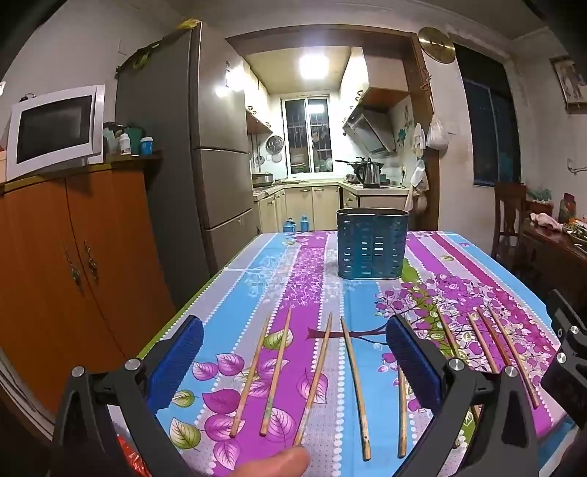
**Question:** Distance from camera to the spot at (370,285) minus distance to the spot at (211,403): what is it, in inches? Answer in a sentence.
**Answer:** The spot at (370,285) sits 9.4 inches further back.

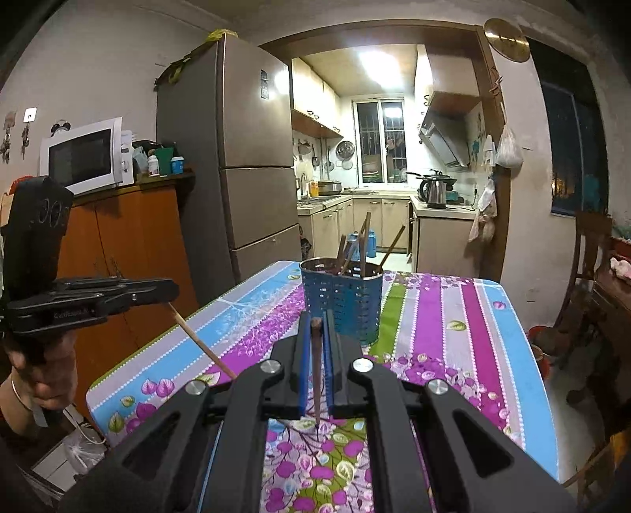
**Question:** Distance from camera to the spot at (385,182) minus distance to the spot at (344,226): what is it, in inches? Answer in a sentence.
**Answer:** The spot at (385,182) sits 24.0 inches further back.

